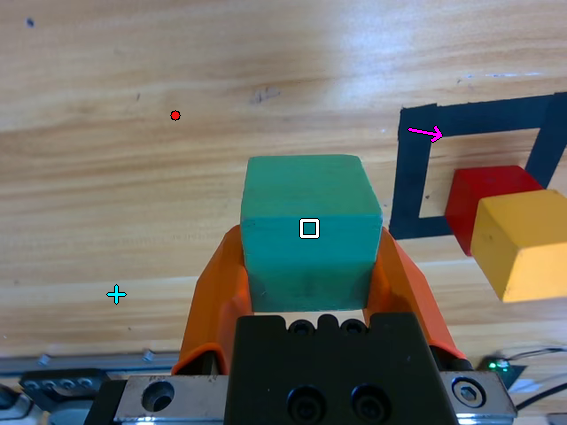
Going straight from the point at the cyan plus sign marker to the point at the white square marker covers 27 centimeters.
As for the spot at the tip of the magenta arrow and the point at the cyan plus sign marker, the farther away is the point at the cyan plus sign marker.
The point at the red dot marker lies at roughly 20 centimeters from the camera.
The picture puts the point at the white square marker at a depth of 10 centimeters.
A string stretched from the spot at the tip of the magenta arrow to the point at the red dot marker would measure 16 centimeters.
